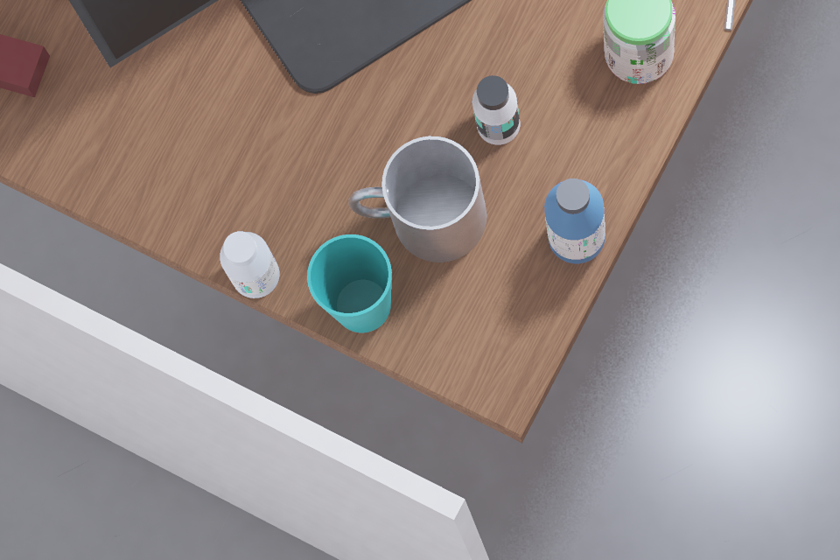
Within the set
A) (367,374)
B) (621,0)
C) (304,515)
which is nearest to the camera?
(621,0)

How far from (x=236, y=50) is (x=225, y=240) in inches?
9.63

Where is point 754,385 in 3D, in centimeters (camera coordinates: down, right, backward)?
(13.1, 41.6, -309.0)

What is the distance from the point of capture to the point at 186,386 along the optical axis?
217.3 cm

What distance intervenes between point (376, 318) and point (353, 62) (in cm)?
27.3

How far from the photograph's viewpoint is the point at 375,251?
2.288m

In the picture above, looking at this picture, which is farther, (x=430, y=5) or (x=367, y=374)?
(x=367, y=374)

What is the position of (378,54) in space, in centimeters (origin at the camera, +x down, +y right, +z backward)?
(-22.0, -4.1, -243.1)

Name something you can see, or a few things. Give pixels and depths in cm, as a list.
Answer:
- bottle (575,220): 226.2 cm

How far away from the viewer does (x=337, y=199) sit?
2.406m

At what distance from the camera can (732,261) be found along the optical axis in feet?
10.281

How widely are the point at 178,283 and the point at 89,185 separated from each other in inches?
30.05

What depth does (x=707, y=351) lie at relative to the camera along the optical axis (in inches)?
122.31

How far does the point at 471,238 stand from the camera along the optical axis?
234.9 cm

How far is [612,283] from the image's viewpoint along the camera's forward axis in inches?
123.60

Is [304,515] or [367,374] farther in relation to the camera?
[367,374]

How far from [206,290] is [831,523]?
84.0 cm

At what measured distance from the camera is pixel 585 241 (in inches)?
90.51
